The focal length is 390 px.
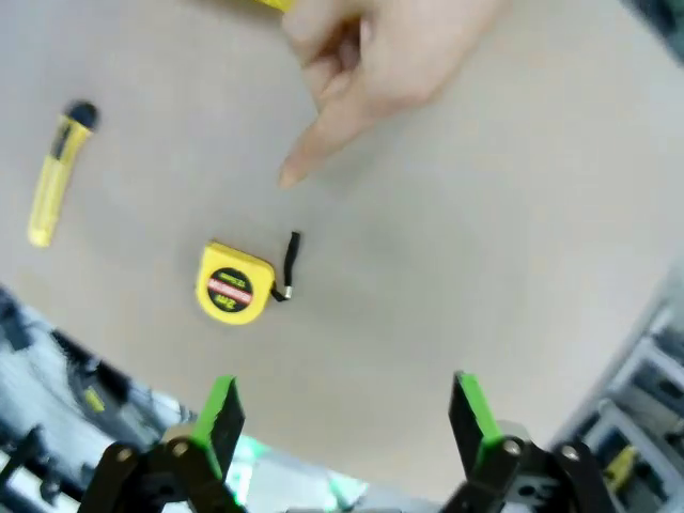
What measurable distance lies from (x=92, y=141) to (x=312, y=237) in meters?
0.216

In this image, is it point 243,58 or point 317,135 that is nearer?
point 317,135

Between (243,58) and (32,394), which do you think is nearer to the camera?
(243,58)

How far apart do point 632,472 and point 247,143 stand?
7.576 feet

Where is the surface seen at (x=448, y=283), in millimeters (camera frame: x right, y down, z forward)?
(91, 16, 325)

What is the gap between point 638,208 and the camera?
0.309 m

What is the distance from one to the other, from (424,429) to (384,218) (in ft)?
0.730

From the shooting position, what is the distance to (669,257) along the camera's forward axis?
0.326 meters

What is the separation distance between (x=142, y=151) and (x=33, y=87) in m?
0.155

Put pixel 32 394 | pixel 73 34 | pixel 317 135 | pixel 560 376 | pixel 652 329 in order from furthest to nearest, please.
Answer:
pixel 652 329, pixel 32 394, pixel 560 376, pixel 73 34, pixel 317 135

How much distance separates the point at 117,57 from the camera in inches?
10.21

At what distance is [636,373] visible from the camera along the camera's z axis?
1.458 meters

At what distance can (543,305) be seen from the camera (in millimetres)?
334

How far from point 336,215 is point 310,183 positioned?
1.28 inches

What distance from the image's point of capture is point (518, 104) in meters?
0.282

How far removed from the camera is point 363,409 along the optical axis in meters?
0.360

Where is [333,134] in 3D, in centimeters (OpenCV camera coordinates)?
(-0.4, -6.0, 17.1)

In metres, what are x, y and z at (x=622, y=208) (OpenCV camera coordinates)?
(0.275, -0.055, 0.309)

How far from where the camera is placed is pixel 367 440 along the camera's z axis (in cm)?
37.3

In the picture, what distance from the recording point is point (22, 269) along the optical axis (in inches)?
12.22

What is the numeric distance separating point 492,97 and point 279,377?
30.8 centimetres

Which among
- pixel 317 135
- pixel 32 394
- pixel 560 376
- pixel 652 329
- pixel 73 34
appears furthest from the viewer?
pixel 652 329

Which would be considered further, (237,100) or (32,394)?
(32,394)
